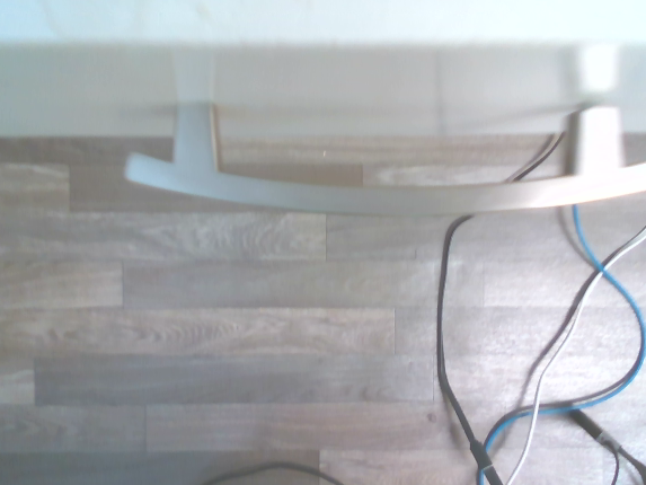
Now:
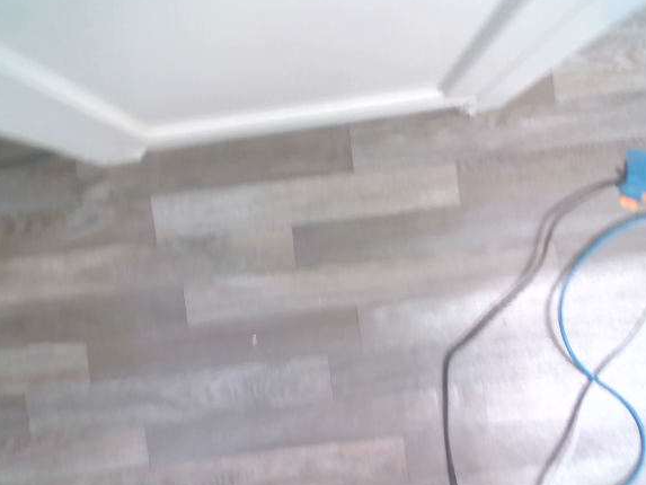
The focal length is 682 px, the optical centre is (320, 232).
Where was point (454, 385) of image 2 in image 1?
[455, 261]
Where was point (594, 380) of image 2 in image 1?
[601, 273]
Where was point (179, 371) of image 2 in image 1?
[166, 212]
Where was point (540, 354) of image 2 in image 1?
[548, 239]
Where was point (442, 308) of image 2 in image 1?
[452, 179]
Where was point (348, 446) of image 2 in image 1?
[336, 312]
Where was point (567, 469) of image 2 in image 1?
[561, 363]
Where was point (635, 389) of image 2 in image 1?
[642, 287]
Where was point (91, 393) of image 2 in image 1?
[69, 222]
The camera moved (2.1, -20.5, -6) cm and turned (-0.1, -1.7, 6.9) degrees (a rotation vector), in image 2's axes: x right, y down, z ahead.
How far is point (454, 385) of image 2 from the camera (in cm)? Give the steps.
Same point in image 1: (455, 261)
Lens distortion: small
With the camera's turn undone = (455, 261) rotated by (0.1, 1.7, -6.9) degrees = (479, 242)
Disparity in y = 242 − 385 = -143 px
Pixels from centre = 242 − 232 = 10 px
Depth = (focal length × move down − pixels from centre × move ahead) ÷ disparity = (682 × (-20.5) − 10 × (-6)) ÷ (-143) = (-13981 − (-60)) ÷ (-143) = -13921 ÷ (-143) = 97.3 cm
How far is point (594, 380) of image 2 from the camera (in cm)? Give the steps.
Same point in image 1: (601, 273)
Lens distortion: small
With the camera's turn undone = (601, 273) rotated by (0.1, 1.7, -6.9) degrees = (628, 237)
Disparity in y = 237 − 380 = -143 px
Pixels from centre = 237 − 232 = 5 px
Depth = (focal length × move down − pixels from centre × move ahead) ÷ disparity = (682 × (-20.5) − 5 × (-6)) ÷ (-143) = (-13981 − (-30)) ÷ (-143) = -13951 ÷ (-143) = 97.6 cm
